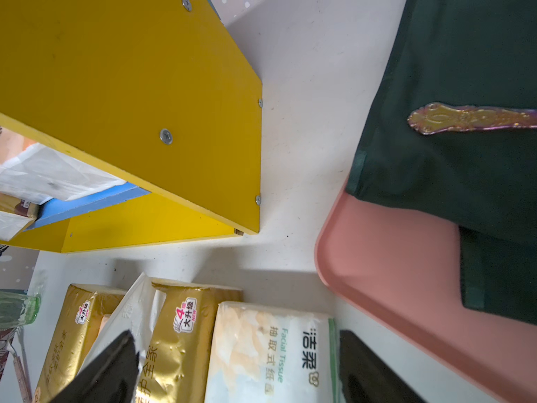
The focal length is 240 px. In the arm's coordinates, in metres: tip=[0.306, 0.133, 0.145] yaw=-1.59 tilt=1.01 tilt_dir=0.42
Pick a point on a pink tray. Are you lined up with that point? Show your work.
Pink tray: pixel (386, 252)
Going straight down, the gripper lands at: (303, 333)
Gap right in the image ≈ 0.056 m
Gap up in the image ≈ 0.053 m
Image right, in the arm's axes = (cos(yaw), sin(yaw)) = (cos(-1.59), sin(-1.59)) = (-0.019, -1.000)
Image up, in the arm's axes = (-sin(yaw), cos(yaw)) = (1.000, -0.019)
Move = gap right × image right + gap up × image up = 0.056 × (-0.019, -1.000) + 0.053 × (1.000, -0.019) = (0.052, -0.057) m
New position = tip + move = (0.306, 0.133) + (0.052, -0.057) = (0.358, 0.076) m
Distance to move = √(0.052² + (-0.057)²) = 0.077 m
Lined up (within 0.02 m)? 0.077 ≥ 0.02, so no
